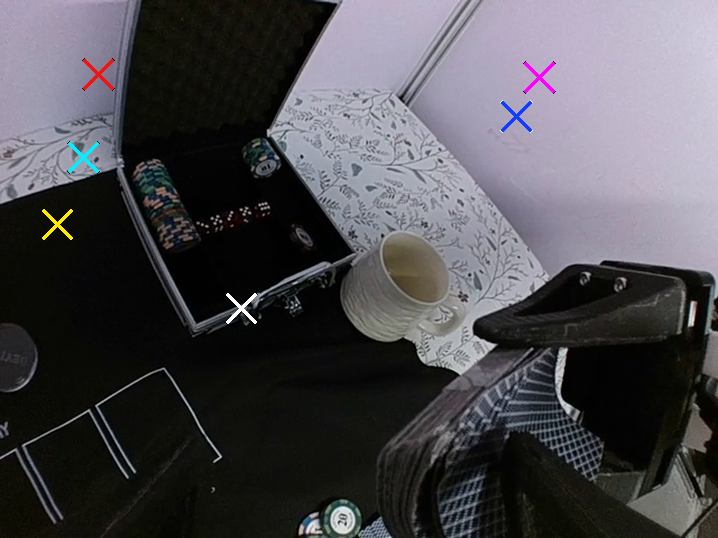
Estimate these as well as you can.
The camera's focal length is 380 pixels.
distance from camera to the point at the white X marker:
33 centimetres.
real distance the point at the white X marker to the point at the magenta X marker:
67 centimetres.
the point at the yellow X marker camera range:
31 centimetres.
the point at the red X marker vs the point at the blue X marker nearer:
The point at the red X marker.
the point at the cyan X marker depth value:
36 centimetres.
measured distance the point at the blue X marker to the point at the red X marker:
72 centimetres.
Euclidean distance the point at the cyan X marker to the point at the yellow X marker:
10 centimetres.
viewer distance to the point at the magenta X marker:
62 centimetres.
